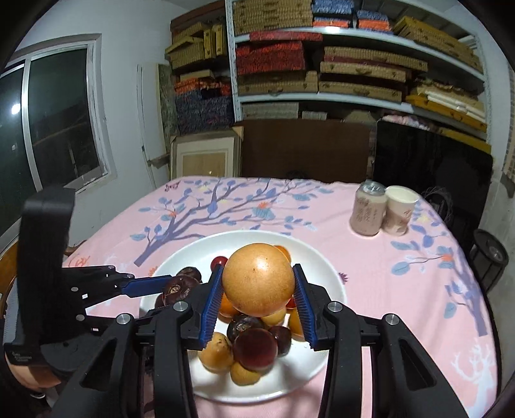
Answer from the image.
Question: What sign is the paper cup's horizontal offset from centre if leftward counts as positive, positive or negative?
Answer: negative

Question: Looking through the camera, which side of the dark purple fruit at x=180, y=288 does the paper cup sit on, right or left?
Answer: right

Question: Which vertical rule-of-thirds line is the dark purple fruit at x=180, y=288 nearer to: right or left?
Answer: left

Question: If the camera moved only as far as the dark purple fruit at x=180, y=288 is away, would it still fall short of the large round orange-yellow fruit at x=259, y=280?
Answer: no

